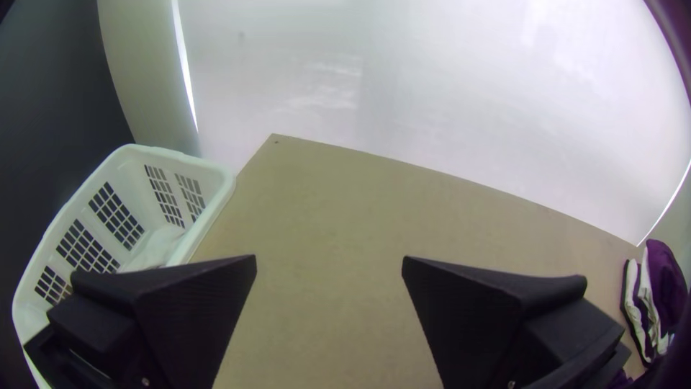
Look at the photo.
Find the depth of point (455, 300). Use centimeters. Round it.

Around 7 centimeters.

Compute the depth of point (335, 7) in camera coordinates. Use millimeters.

Around 379 millimeters.

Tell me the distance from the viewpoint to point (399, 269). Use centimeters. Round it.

Around 30 centimeters.

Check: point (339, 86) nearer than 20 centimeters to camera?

No.

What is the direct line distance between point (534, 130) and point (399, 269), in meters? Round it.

Around 0.45 meters.

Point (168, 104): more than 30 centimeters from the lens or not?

Yes.

